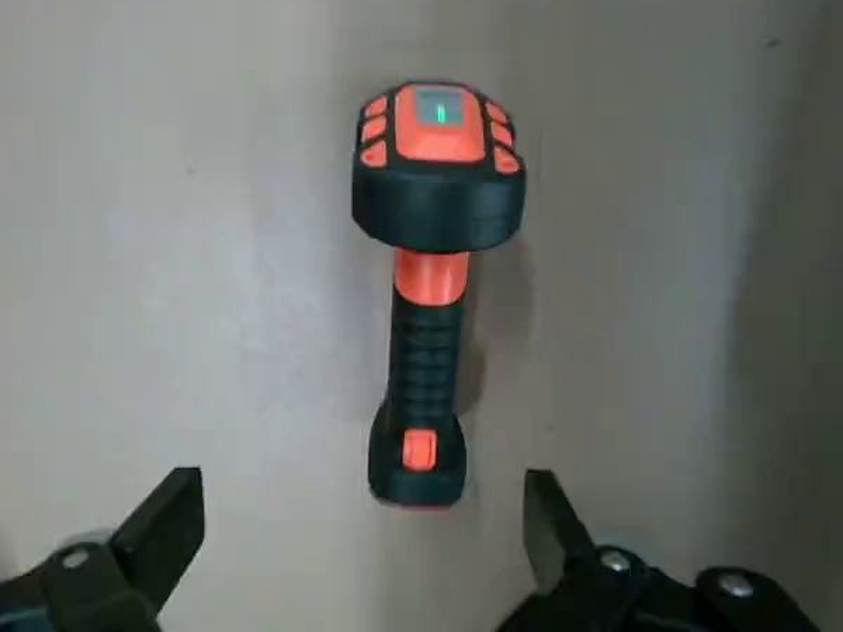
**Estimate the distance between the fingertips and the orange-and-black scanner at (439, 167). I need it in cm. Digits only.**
12

